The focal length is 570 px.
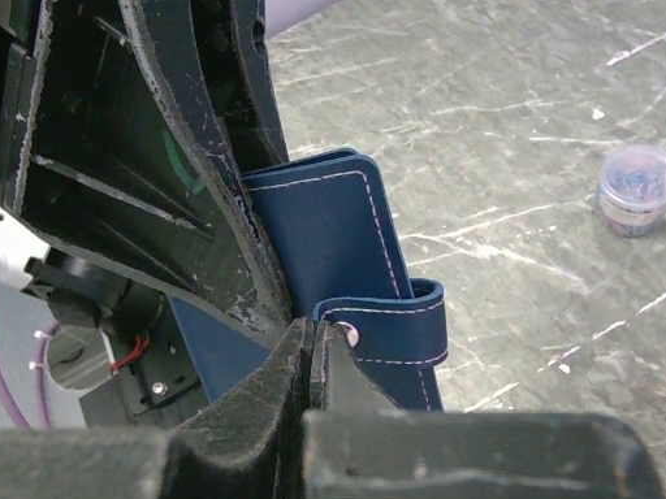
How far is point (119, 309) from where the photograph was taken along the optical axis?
1.583ft

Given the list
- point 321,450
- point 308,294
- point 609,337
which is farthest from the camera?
point 609,337

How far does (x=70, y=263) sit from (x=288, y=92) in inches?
13.19

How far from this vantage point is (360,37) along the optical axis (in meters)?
0.673

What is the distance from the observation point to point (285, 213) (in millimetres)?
146

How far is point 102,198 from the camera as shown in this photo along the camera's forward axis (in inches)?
6.14

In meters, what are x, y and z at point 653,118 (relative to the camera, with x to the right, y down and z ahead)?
(0.306, -0.124, 0.533)

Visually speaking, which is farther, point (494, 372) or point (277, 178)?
point (494, 372)

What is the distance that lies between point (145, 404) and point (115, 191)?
400 mm

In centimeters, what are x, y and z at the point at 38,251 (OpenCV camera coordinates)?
(-21.3, 0.2, 41.0)

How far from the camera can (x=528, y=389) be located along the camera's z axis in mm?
443

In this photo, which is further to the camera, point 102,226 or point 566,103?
point 566,103

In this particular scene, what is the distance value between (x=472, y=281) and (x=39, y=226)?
1.321 ft

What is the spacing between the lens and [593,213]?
501mm

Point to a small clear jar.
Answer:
(638, 190)

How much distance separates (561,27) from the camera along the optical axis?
611 millimetres

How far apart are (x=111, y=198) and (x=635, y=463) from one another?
149 mm

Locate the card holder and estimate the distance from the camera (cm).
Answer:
(338,229), 14.5 cm

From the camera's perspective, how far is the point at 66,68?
0.427ft
